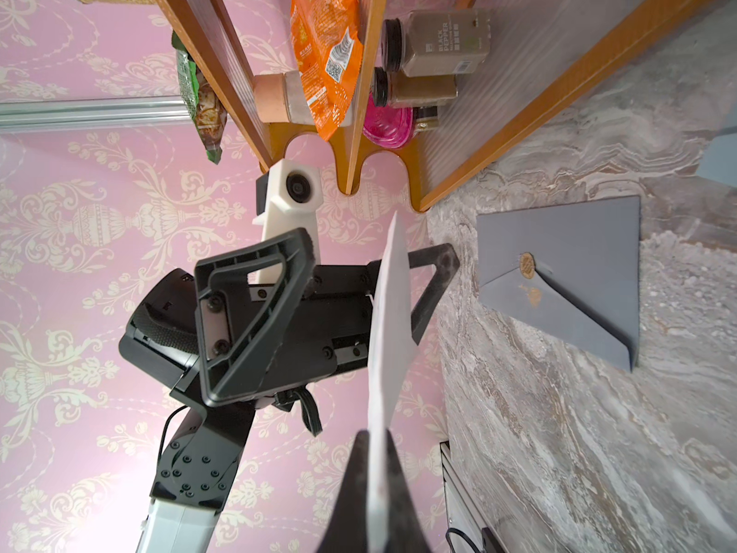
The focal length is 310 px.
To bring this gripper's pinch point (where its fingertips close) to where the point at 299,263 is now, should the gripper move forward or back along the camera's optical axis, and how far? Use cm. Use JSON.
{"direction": "forward", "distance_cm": 2.3}

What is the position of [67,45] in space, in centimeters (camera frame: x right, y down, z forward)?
(-46.5, -33.1, 47.3)

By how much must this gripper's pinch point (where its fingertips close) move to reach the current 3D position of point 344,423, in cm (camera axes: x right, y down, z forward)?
(-5.2, 25.1, 58.9)

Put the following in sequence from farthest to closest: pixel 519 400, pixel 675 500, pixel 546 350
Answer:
pixel 519 400 → pixel 546 350 → pixel 675 500

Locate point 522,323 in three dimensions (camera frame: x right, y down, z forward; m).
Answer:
(0.168, 0.047, 0.338)

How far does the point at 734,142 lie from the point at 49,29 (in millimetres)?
750

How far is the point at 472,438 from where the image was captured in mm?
508

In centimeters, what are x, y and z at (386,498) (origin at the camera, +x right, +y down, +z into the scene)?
(0.4, 4.2, 6.4)

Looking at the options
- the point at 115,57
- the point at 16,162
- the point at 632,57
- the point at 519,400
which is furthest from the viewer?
the point at 16,162

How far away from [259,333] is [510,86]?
0.314 m

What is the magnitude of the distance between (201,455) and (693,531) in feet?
1.058

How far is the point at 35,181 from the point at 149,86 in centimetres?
30.0

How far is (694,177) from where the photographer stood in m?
0.164

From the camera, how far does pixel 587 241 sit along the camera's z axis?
0.776 feet

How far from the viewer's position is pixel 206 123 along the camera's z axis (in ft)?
1.068

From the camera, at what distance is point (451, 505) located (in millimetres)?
661

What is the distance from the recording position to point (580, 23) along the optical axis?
0.221m

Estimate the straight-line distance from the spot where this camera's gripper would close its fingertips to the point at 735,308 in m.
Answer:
0.194

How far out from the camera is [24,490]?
632 millimetres

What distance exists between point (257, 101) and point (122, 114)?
461mm

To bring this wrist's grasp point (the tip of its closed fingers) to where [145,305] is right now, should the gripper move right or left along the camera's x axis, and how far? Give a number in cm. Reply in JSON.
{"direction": "left", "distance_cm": 15.6}

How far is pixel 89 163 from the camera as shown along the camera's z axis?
0.631 meters

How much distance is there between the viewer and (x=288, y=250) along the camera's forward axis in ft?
0.407

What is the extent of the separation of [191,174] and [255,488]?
0.636 meters

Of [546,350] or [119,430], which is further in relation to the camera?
[119,430]

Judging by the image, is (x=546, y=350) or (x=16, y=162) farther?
(x=16, y=162)

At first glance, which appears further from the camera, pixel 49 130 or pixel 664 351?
pixel 49 130
